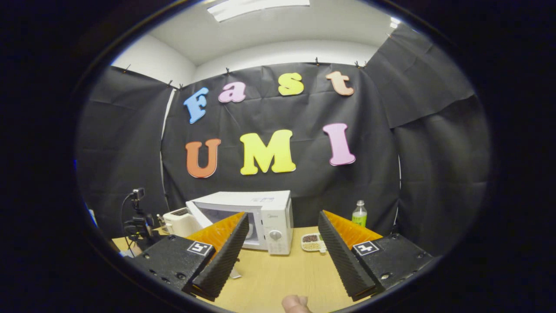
What depth would a depth sensor at the camera report for pixel [307, 225] in inches? -> Close to 28.4 in.
Can you estimate how far pixel [341, 184] is from pixel [307, 225] in inches? -> My estimate is 13.5 in.
Would you say pixel [242, 119] sits under 60 in away from the camera? -> yes
From where this photo was taken, how far away is pixel [341, 184] in inches? -> Maybe 28.8 in.
What's the z-distance of pixel [375, 214] from the camera in inches? -> Approximately 26.2 in.
quick q: pixel [173, 208] farther from cam than pixel [394, 148]? -> yes
the camera and pixel [216, 186] more than 20 in apart? -> yes
